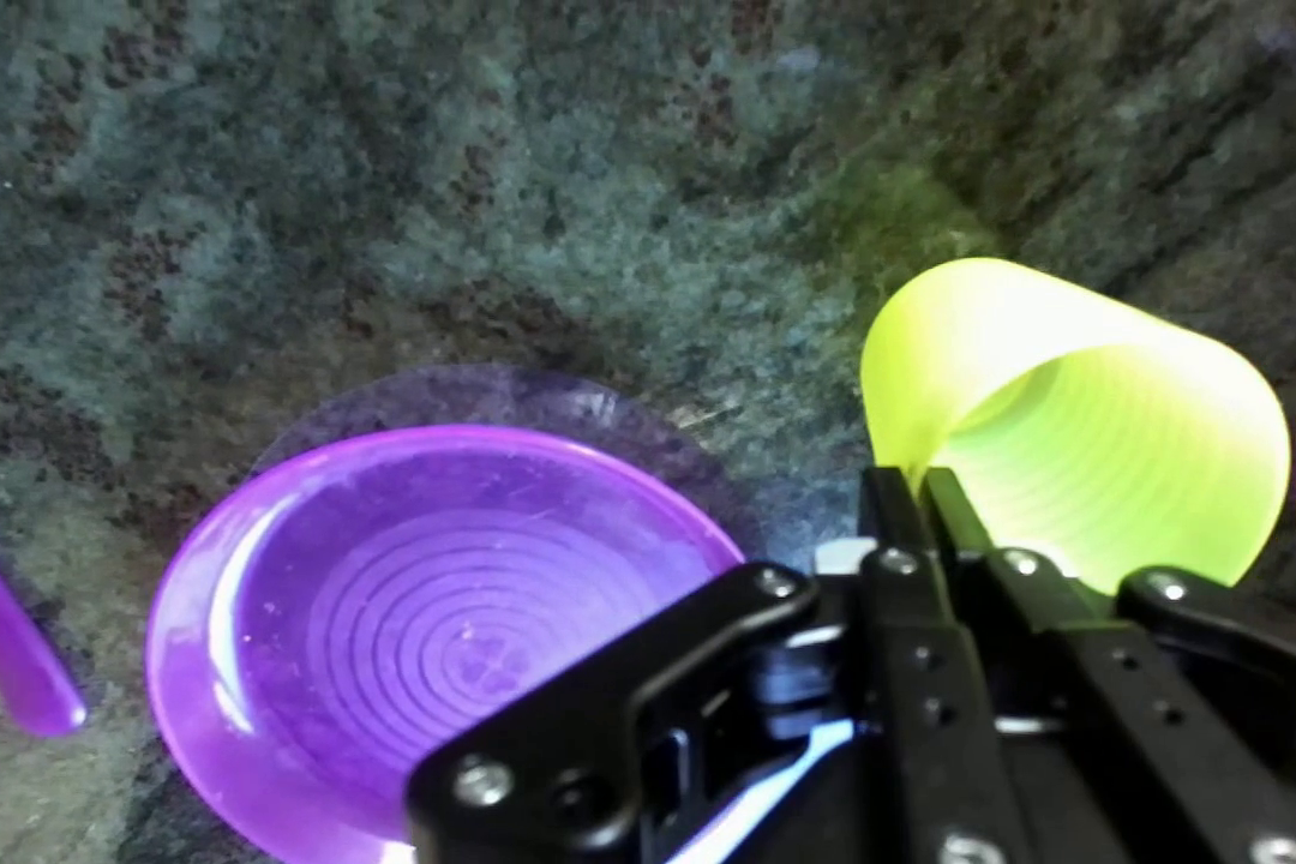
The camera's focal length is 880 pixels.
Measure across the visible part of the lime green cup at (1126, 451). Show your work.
True span ≈ 9.3 cm
Endpoints: (869, 330), (1276, 522)
Span in pixels = √((1276 − 869)² + (522 − 330)²) = 450 px
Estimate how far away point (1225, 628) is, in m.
0.110
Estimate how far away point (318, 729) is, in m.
0.287
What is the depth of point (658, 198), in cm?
22.8
